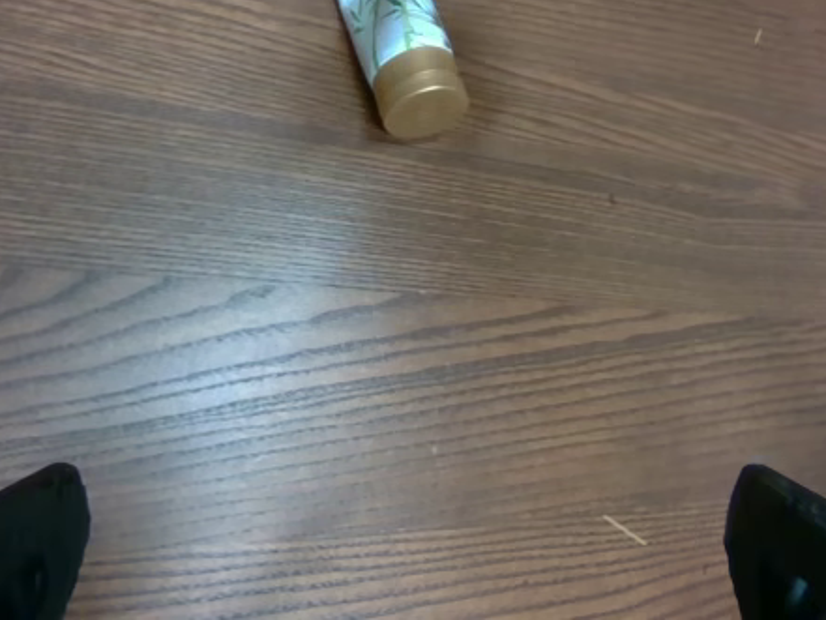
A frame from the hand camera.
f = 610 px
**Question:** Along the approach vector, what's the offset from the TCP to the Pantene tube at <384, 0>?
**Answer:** Around 0.295 m forward.

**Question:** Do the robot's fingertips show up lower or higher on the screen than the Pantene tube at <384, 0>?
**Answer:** The robot's fingertips are lower in the shot.

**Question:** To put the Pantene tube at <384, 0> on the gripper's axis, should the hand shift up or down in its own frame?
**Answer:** The gripper should go up.

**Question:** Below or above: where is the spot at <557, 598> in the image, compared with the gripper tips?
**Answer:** In the image, the spot at <557, 598> is below the gripper tips.

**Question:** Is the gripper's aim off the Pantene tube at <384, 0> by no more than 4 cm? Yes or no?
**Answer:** No.

